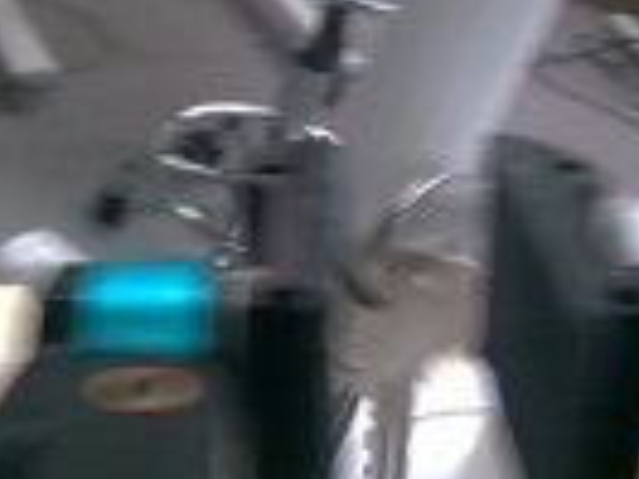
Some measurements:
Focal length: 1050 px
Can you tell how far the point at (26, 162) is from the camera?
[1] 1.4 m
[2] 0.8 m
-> 1
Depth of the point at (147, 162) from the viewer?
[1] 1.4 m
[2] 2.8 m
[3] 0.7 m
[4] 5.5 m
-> 1
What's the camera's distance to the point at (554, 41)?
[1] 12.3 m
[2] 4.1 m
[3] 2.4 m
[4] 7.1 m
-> 3
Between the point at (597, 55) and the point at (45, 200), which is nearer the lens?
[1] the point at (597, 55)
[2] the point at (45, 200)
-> 2
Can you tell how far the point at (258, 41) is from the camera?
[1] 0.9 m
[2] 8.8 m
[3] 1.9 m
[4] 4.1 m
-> 3
